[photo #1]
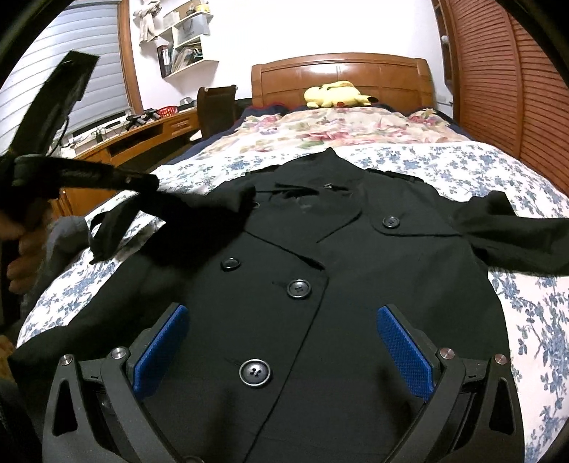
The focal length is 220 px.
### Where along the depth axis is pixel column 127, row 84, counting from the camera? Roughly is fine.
The depth is 123 cm.

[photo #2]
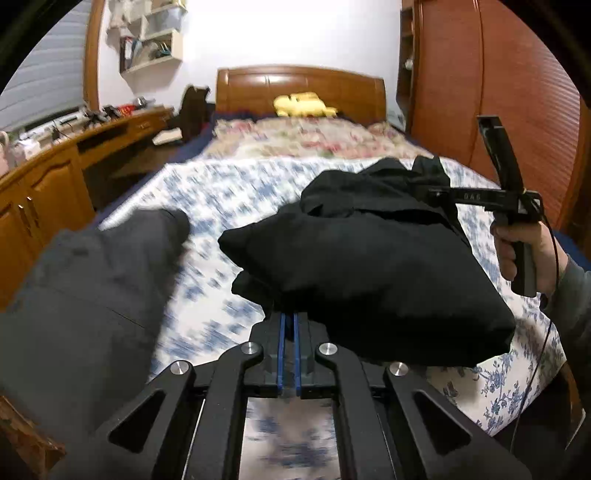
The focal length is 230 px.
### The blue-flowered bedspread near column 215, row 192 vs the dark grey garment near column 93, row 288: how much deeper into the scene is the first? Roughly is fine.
About 34 cm.

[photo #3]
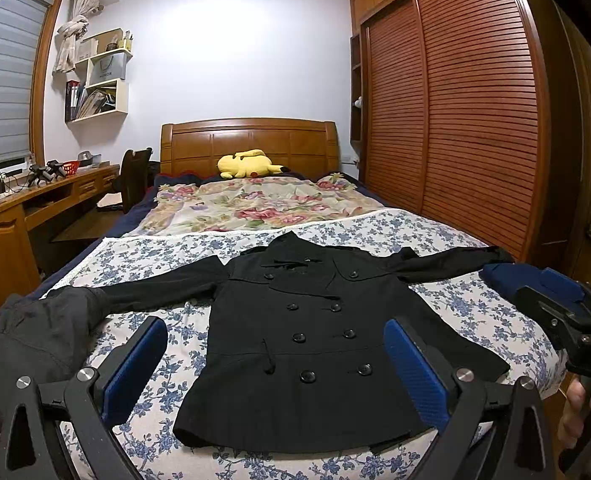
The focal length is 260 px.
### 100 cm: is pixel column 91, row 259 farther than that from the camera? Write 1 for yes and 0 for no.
0

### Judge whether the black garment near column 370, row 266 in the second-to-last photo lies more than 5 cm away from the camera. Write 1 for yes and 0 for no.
1

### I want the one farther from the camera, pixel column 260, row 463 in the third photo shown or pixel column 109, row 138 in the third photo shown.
Pixel column 109, row 138 in the third photo shown is the more distant one.

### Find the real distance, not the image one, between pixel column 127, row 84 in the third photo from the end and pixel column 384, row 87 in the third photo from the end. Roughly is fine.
Somewhere around 207 cm.

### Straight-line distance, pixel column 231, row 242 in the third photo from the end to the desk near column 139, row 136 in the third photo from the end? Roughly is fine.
Estimated: 138 cm.

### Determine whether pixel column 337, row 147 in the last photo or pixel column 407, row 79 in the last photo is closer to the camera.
Pixel column 407, row 79 in the last photo is in front.

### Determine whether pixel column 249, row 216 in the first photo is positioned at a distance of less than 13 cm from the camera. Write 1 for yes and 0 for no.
0

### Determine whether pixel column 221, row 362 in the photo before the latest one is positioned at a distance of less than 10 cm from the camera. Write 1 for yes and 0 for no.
1

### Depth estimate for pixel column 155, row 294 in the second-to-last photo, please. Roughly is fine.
Around 22 cm.

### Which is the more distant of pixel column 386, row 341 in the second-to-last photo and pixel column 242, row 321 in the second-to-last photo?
Pixel column 242, row 321 in the second-to-last photo is farther.

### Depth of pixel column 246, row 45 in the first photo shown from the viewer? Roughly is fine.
Maybe 143 cm.

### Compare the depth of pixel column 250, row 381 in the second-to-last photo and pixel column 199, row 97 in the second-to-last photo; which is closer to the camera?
Closer: pixel column 250, row 381 in the second-to-last photo

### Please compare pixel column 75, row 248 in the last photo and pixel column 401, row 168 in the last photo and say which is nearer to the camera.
Should be pixel column 75, row 248 in the last photo.

